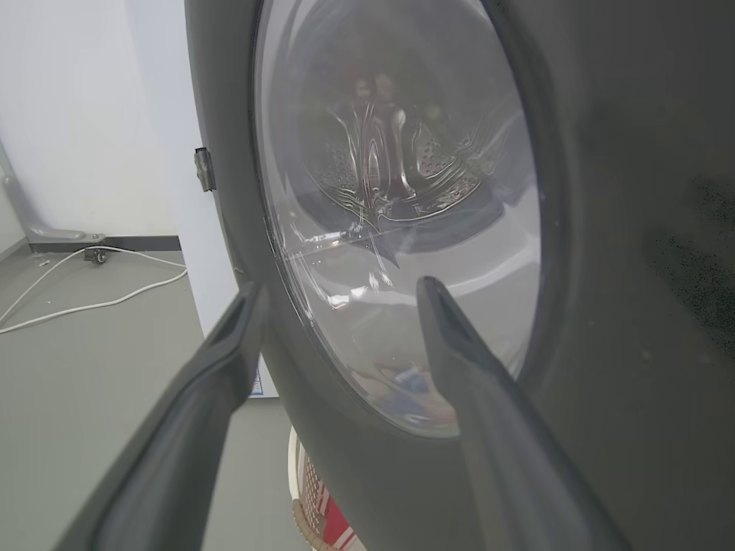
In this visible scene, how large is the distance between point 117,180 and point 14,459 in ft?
2.424

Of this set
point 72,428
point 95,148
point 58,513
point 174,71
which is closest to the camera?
point 174,71

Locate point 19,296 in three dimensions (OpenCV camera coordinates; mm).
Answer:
(-931, 57, 957)

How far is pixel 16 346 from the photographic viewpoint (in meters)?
0.812

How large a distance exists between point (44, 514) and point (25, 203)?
0.920 meters

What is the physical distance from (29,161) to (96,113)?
264 millimetres

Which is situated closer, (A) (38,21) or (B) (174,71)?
(B) (174,71)

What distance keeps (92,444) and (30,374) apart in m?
0.271

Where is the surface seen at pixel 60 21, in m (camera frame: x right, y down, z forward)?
(-0.708, -0.588, 0.798)

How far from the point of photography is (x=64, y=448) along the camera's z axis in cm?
61.7

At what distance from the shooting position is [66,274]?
3.465ft

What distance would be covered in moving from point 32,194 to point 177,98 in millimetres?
996

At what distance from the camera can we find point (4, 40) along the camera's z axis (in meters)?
0.807

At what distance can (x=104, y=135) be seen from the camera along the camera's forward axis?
3.148 ft

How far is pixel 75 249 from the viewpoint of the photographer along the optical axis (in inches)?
43.89

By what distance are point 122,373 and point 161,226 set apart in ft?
1.717

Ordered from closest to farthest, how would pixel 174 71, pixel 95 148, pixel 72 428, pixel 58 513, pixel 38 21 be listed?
pixel 174 71, pixel 58 513, pixel 72 428, pixel 38 21, pixel 95 148

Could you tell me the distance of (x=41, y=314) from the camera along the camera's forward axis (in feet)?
2.970

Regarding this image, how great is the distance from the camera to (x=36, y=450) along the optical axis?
0.611 m

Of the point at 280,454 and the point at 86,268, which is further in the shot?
the point at 86,268

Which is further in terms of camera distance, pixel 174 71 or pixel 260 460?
pixel 260 460

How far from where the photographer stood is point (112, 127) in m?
0.949

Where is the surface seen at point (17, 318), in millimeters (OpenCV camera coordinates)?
(-868, 109, 889)
